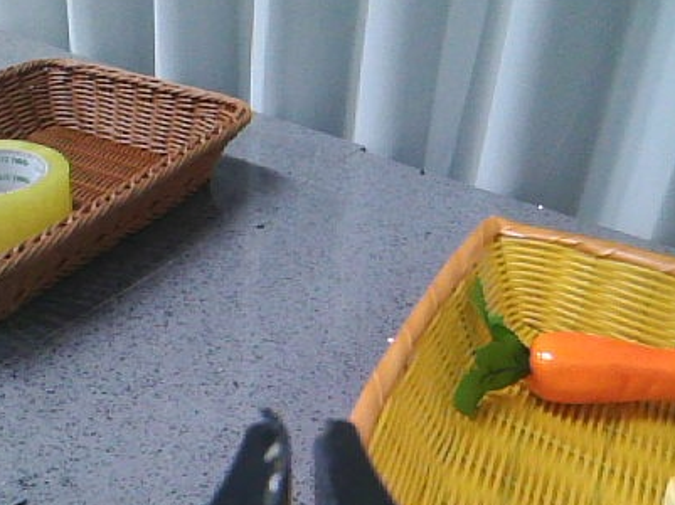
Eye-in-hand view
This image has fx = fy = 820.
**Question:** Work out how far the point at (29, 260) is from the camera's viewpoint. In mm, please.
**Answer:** Approximately 478 mm.

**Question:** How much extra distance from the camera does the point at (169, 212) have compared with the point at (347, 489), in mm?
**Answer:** Approximately 572 mm.

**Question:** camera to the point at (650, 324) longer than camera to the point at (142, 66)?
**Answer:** Nope.

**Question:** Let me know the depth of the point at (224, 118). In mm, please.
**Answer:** Approximately 698 mm.

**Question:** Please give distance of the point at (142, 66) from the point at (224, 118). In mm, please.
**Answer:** Approximately 339 mm.

